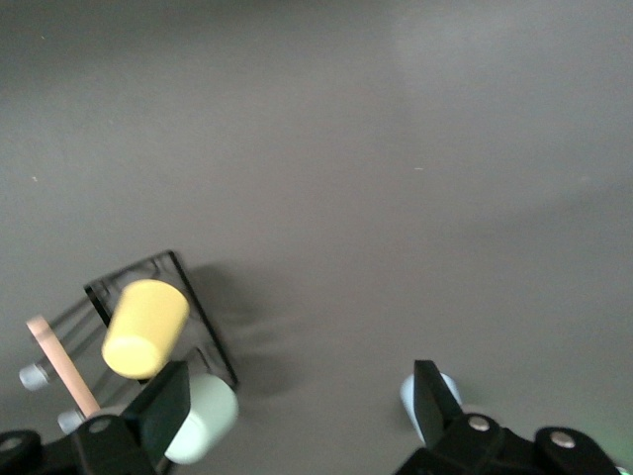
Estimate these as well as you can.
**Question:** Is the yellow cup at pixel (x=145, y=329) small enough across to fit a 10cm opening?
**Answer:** Yep

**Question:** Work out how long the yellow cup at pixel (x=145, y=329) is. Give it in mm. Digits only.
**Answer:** 105

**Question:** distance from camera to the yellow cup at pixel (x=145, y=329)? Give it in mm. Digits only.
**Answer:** 387

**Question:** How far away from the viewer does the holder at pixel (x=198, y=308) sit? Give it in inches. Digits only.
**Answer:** 21.0

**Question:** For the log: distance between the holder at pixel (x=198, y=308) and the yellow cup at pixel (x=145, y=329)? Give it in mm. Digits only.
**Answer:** 146

